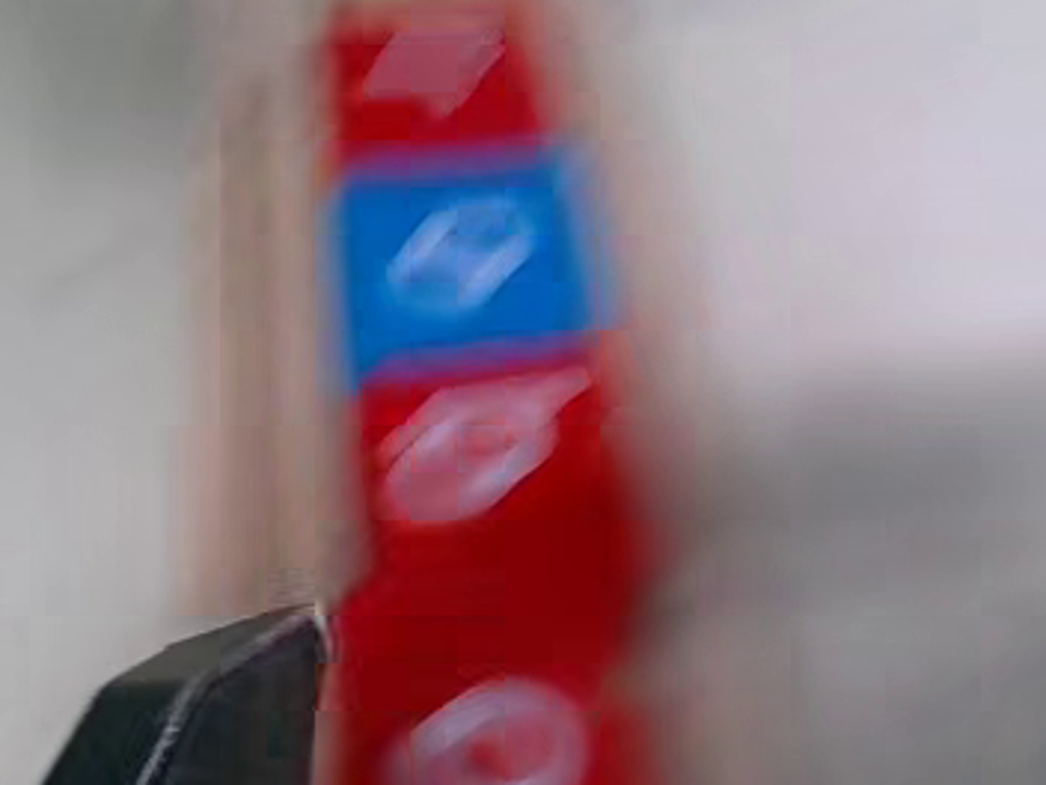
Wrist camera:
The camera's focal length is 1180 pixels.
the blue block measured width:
0.032 m
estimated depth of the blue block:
0.148 m
